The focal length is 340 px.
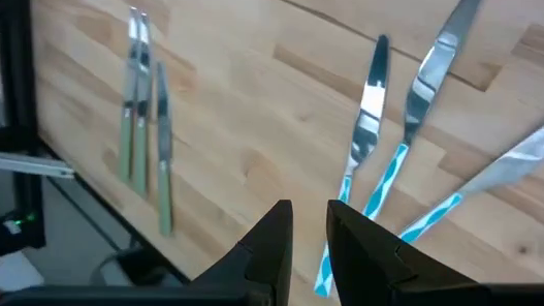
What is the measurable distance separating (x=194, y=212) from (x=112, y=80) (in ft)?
0.637

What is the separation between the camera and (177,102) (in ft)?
1.203

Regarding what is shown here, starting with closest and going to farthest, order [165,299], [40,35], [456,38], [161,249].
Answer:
[165,299]
[456,38]
[161,249]
[40,35]

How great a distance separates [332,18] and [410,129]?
0.098 metres

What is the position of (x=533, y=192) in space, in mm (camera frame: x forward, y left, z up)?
(203, -163, -25)

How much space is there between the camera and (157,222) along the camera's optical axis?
1.495ft

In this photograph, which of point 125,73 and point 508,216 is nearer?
point 508,216

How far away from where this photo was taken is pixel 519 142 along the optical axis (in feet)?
0.657

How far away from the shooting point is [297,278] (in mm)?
338

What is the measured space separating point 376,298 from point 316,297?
0.942 ft

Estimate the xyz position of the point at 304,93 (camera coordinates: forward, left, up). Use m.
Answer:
(0.277, -0.026, 0.048)

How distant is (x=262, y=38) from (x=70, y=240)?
0.602m

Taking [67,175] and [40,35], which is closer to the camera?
[40,35]

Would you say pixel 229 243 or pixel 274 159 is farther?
pixel 229 243

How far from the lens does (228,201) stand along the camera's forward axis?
1.190 feet

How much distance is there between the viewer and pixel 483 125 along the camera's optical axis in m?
0.209

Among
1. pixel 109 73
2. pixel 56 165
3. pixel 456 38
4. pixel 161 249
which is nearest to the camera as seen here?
pixel 456 38

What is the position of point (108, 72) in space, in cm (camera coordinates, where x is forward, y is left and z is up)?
(42.8, 20.2, 9.9)

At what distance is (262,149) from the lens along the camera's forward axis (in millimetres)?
317

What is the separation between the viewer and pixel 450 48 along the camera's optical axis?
20.8 centimetres

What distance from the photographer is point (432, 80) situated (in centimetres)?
21.9

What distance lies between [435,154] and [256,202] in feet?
0.577

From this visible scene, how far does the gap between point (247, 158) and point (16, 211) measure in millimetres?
634
